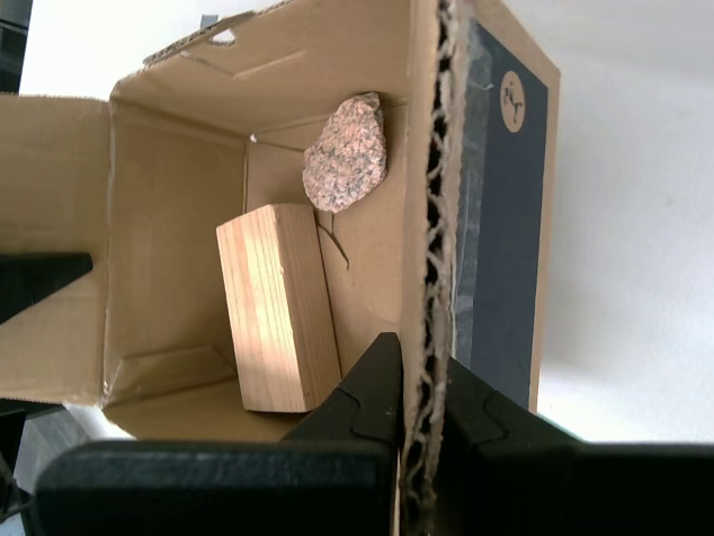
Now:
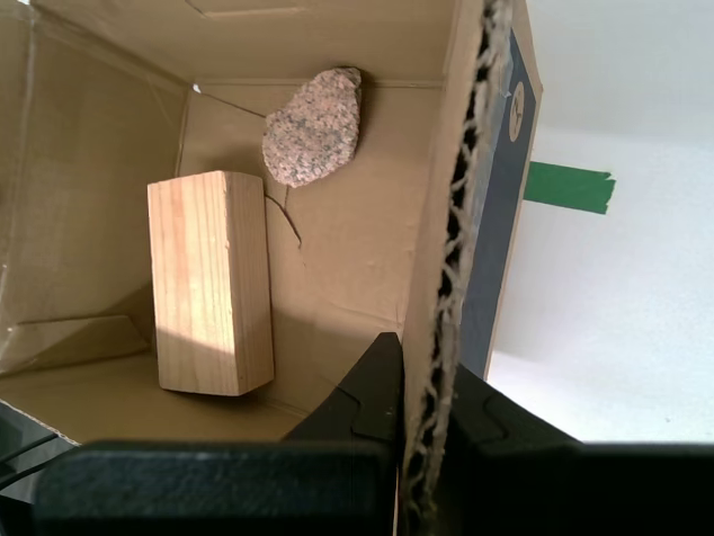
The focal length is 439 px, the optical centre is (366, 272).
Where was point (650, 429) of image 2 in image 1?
out of view
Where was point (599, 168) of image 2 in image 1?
out of view
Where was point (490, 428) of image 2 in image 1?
on the gripper
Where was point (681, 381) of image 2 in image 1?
out of view
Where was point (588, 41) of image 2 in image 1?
hidden
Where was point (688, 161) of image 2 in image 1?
out of view
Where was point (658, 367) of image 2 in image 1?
out of view
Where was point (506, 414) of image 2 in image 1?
on the gripper
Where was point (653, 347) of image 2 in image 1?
out of view
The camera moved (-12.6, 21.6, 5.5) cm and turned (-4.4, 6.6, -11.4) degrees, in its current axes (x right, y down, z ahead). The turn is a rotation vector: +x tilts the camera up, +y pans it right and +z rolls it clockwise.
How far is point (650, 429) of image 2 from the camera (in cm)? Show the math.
Same point in image 1: out of view, so can't triangulate
Depth by eye: about 21.5 cm
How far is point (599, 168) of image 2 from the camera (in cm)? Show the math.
Same point in image 1: out of view, so can't triangulate
Depth by eye: about 22.2 cm
